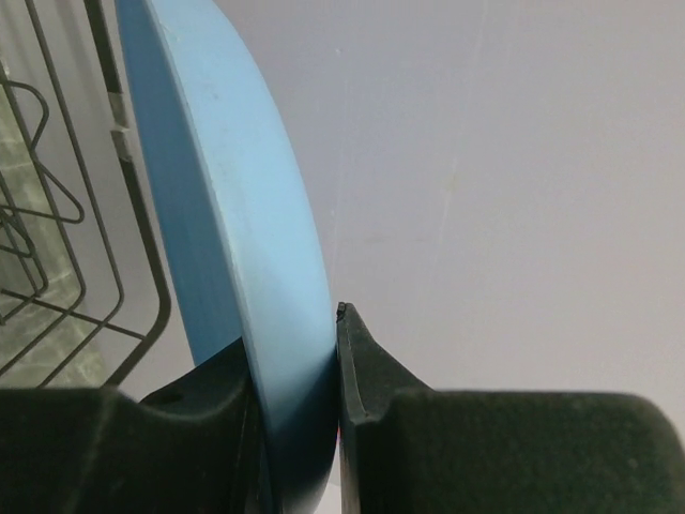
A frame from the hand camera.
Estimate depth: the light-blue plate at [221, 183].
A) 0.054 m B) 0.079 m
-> B
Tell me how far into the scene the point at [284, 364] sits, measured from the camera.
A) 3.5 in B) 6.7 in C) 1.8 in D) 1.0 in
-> A
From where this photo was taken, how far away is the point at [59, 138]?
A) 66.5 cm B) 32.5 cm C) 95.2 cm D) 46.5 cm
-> B
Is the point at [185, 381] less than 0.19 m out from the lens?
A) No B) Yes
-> B
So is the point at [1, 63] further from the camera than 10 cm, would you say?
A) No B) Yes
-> B
